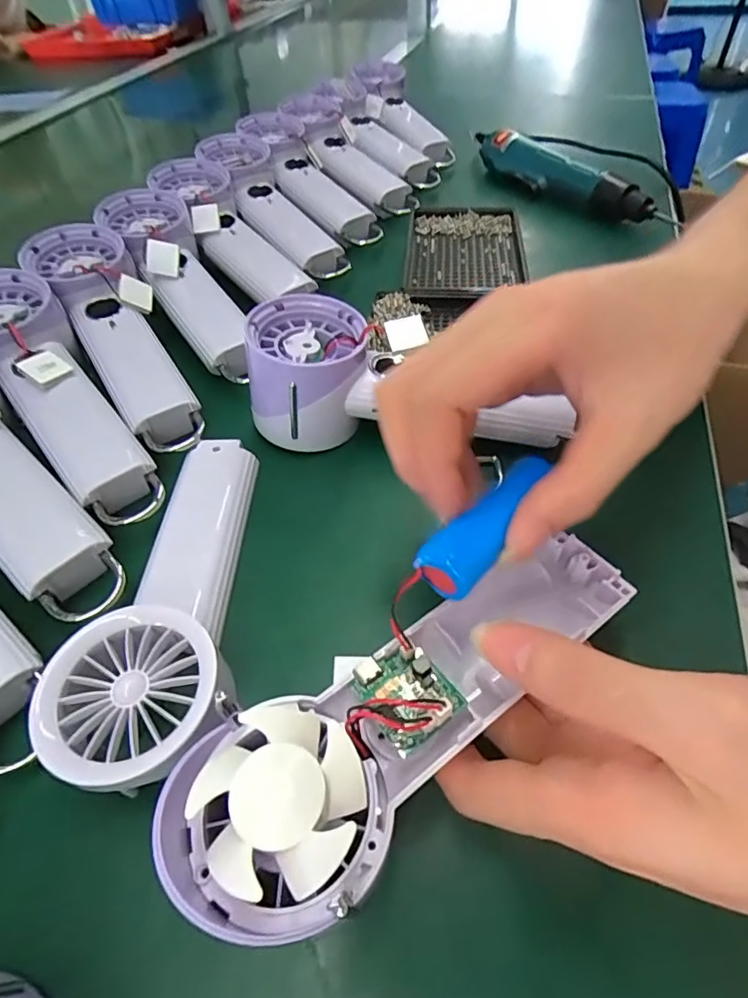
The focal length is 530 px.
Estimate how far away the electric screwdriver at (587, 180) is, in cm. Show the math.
Opposite edges: (475, 136), (683, 226)
True size across the view ≈ 21.7 cm
Apparent size = √((683 - 475)² + (226 - 136)²) = 227 px
Distance = focal length · true size / apparent size = 530 · 21.7 / 227 = 50.7 cm
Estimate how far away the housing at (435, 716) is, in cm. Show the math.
Opposite edges: (569, 534), (207, 935)
True size across the view ≈ 18.1 cm
Apparent size = √((569 - 207)² + (935 - 534)²) = 540 px
Distance = focal length · true size / apparent size = 530 · 18.1 / 540 = 17.8 cm
